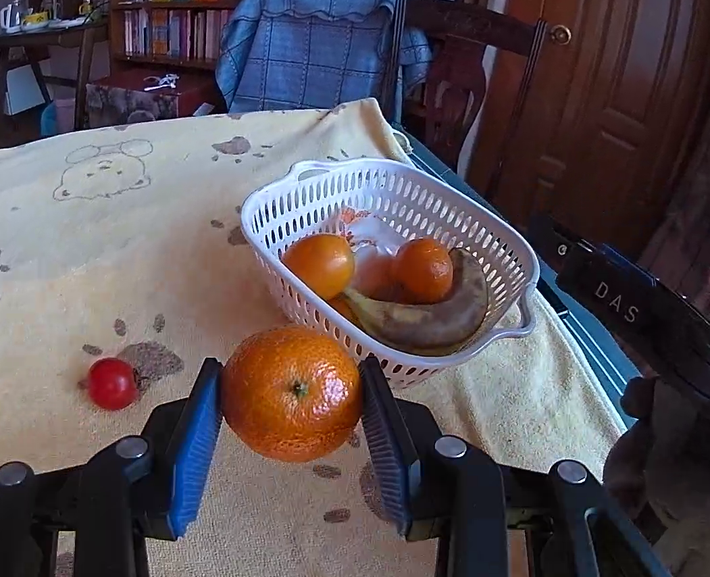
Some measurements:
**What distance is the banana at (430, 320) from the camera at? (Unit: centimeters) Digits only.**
23

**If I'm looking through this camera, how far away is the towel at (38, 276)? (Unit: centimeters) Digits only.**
24

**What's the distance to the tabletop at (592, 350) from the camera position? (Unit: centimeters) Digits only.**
32

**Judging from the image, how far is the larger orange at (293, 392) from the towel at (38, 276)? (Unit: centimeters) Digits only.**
26

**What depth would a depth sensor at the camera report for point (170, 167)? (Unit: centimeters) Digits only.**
38

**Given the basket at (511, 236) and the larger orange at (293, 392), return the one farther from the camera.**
basket

